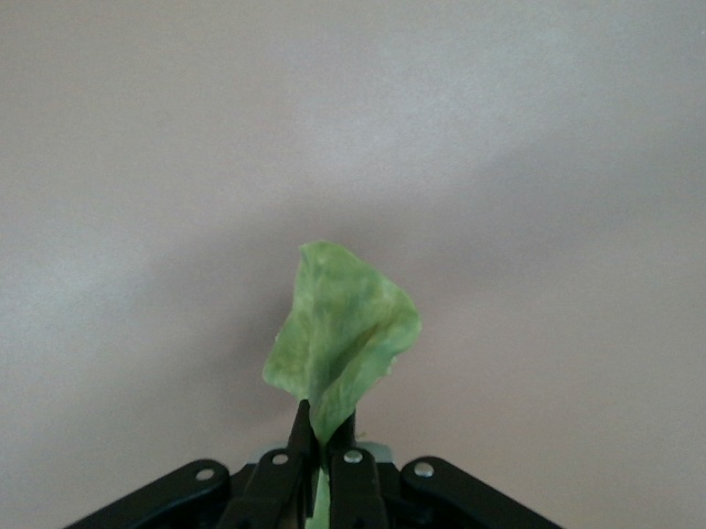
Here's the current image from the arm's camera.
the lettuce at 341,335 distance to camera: 15.1 cm
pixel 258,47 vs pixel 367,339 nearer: Pixel 367,339
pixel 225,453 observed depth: 34.4 cm
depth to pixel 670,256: 30.7 cm
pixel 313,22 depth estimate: 28.3 cm
